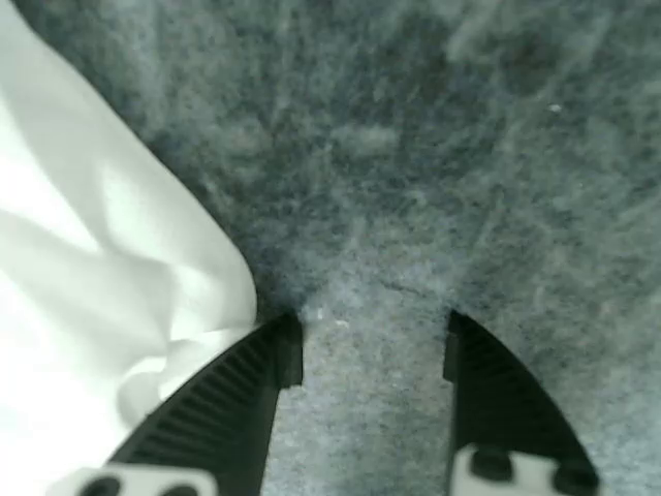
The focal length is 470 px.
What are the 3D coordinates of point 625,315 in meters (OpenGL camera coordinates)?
(0.072, -0.016, -0.114)

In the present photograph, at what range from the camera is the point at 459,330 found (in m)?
0.111

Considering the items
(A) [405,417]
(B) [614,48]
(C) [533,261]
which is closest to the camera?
(B) [614,48]

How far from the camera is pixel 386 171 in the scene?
0.088m

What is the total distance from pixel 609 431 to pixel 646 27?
0.123m

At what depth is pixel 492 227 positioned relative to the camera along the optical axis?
3.80 inches

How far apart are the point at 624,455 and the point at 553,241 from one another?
10.1 centimetres

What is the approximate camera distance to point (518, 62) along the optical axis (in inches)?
3.02

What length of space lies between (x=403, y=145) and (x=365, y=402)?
7.8 centimetres

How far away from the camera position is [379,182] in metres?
0.090

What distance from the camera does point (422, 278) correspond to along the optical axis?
104 millimetres

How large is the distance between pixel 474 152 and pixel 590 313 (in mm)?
56

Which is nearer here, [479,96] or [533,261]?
[479,96]

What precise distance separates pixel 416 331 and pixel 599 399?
0.064 m

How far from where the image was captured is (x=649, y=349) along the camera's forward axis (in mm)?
119

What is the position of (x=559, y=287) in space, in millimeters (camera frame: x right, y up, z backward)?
(53, -9, -107)

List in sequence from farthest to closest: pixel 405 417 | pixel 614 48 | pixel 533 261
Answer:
pixel 405 417 > pixel 533 261 > pixel 614 48

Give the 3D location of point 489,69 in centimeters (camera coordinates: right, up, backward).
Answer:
(2.7, 3.0, -7.7)

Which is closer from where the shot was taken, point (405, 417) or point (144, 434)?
point (144, 434)

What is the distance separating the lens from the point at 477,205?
93mm

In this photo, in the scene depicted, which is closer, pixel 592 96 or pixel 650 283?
pixel 592 96

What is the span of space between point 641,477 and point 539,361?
0.088 metres

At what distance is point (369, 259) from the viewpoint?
0.100 m
